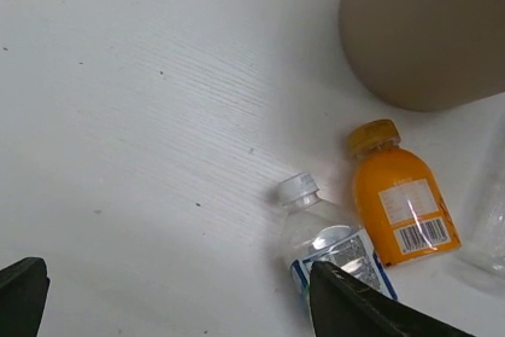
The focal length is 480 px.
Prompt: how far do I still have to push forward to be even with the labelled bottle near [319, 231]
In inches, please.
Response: ~5.4in

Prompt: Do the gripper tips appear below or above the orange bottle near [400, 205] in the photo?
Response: below

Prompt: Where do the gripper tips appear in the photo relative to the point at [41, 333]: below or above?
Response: above

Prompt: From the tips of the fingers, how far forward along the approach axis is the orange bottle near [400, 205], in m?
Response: ~0.150m

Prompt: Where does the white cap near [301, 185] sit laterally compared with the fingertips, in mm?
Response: right: 90mm

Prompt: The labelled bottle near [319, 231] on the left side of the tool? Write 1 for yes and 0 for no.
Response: 0

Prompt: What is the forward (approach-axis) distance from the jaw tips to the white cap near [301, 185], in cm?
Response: ~17.4cm

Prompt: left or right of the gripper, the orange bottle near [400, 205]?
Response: right

